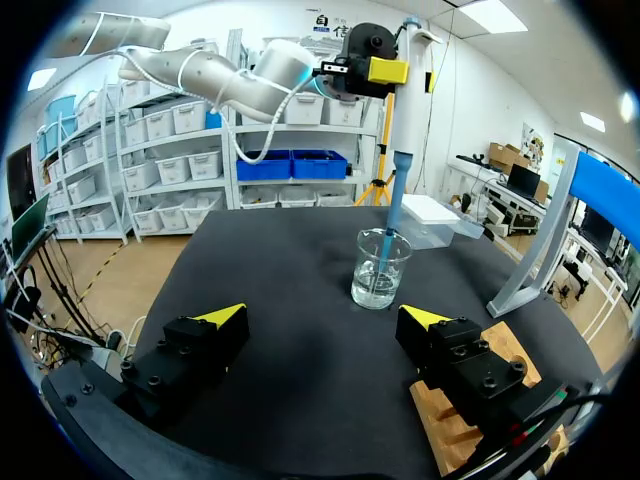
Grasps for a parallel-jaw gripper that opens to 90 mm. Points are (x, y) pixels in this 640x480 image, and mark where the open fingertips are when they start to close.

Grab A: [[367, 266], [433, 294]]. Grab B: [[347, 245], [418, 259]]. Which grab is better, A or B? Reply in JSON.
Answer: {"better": "B", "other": "blocked"}

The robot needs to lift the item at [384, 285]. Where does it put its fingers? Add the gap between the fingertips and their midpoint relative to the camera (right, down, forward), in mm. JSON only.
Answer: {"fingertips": [[347, 245], [417, 261]], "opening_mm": 86, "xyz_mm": [67, 21, 238]}

